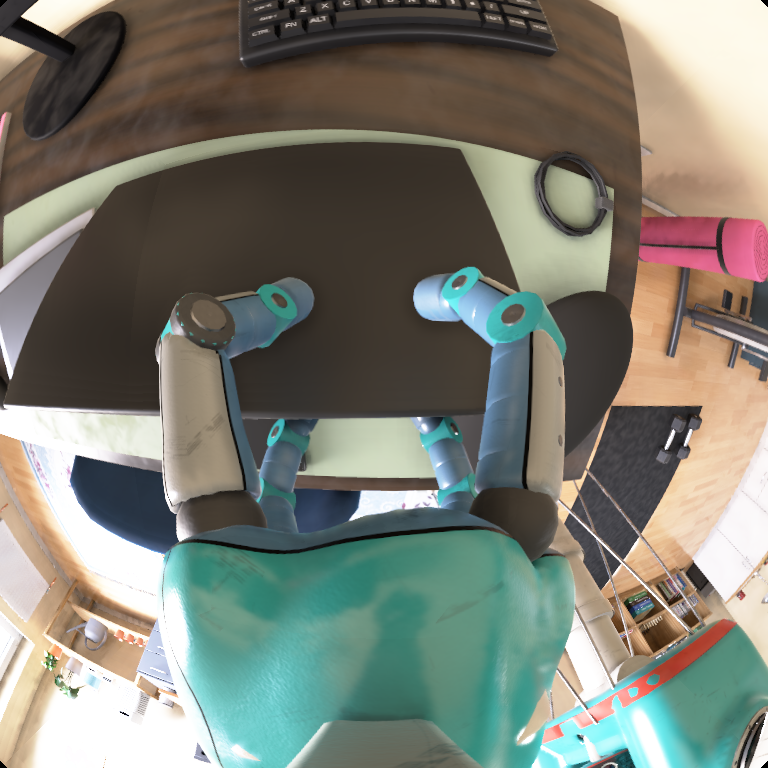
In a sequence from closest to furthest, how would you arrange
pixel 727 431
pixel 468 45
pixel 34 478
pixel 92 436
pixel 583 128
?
pixel 468 45
pixel 583 128
pixel 92 436
pixel 34 478
pixel 727 431

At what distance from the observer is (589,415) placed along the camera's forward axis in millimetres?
254

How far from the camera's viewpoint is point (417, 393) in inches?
4.80

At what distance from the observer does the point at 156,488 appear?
40.9 centimetres

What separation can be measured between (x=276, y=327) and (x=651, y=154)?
1083 mm

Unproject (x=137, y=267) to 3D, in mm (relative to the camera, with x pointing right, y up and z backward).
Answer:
(-146, 69, -145)

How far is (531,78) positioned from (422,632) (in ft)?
1.30

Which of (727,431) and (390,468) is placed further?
(727,431)

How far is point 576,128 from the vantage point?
21.6 cm

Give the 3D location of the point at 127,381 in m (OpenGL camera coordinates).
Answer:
(-0.118, 0.001, -0.117)

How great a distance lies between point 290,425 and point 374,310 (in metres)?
0.06

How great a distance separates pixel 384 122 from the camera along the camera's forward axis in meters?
0.22

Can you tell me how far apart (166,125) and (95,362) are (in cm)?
25.9

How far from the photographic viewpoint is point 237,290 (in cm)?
13.8

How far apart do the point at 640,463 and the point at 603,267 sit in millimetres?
1730

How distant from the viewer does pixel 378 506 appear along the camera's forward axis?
51.37 inches

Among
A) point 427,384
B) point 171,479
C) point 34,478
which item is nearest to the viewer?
point 171,479

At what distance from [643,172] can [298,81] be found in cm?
109.9

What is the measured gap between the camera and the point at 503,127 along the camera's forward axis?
0.22 m

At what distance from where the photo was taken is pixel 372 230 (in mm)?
158

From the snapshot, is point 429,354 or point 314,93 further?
point 314,93

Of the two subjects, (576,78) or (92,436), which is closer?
(576,78)

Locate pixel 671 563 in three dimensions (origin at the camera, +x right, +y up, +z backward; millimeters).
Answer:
(2982, -1862, -2040)
